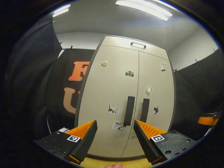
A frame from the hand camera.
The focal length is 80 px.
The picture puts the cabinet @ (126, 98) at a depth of 12.9 inches.
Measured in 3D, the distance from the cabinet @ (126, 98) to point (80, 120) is 9.5 inches.
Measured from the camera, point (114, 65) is 15.3 inches away.
